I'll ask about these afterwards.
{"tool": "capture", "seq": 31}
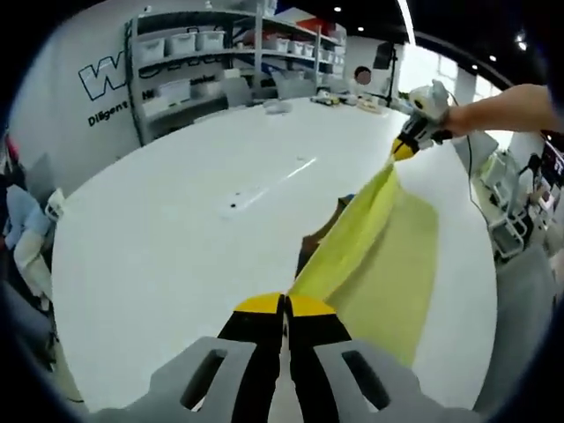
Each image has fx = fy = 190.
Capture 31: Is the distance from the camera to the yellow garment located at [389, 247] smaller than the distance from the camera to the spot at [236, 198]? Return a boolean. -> True
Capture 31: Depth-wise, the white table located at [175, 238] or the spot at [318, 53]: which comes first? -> The white table located at [175, 238]
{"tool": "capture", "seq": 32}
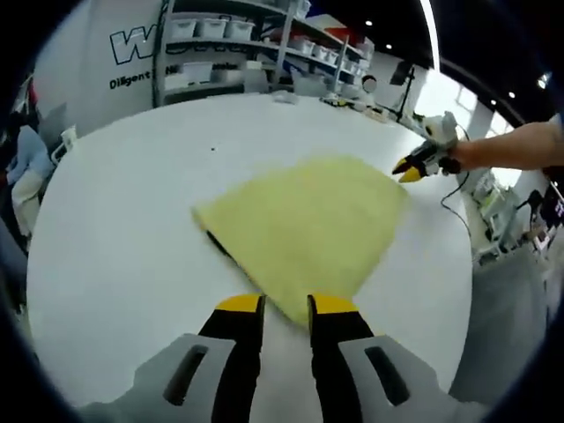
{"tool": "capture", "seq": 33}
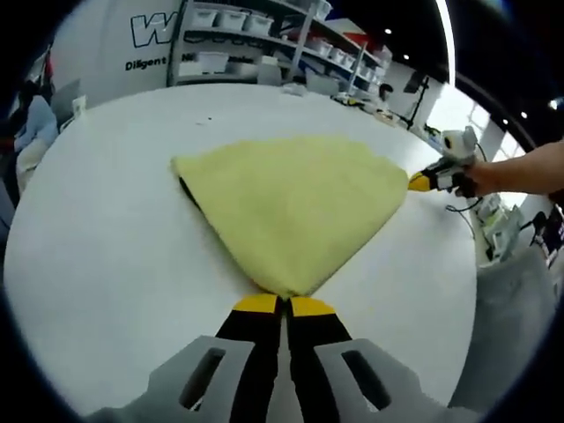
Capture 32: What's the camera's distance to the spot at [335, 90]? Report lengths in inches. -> 117.0 in
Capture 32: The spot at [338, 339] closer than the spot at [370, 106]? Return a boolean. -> True
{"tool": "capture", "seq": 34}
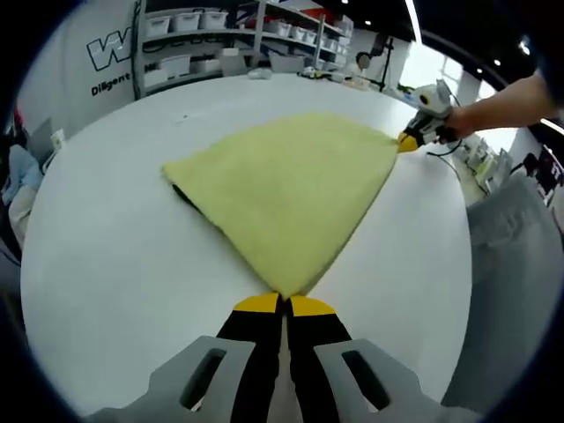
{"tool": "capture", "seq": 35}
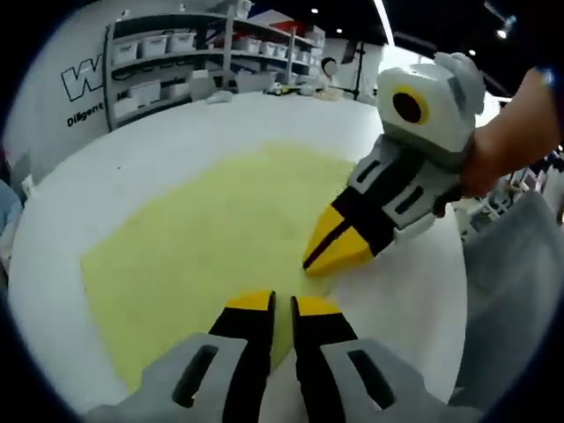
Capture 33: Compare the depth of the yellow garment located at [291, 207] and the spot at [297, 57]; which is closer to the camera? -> The yellow garment located at [291, 207]
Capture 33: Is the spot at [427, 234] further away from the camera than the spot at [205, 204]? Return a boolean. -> True
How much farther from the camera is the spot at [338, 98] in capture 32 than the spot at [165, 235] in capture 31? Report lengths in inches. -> 31.3 in
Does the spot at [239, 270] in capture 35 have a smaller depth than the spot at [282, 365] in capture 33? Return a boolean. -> False
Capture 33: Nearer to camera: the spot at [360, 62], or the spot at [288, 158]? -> The spot at [288, 158]
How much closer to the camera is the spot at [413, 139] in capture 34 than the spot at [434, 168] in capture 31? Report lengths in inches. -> 8.9 in
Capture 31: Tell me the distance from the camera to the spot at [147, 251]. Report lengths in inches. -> 9.3 in
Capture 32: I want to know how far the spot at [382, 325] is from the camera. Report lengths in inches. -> 6.1 in
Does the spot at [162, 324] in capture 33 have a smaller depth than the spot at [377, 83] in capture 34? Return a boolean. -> True
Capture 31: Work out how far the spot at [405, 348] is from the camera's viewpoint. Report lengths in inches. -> 5.8 in
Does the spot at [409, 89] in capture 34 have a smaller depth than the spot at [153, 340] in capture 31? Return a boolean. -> False
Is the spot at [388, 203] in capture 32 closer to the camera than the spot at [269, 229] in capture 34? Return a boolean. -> False
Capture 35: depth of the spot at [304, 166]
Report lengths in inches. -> 11.2 in
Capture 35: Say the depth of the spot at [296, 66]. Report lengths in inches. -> 134.6 in
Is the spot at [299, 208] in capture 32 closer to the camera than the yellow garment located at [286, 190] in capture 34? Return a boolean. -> False
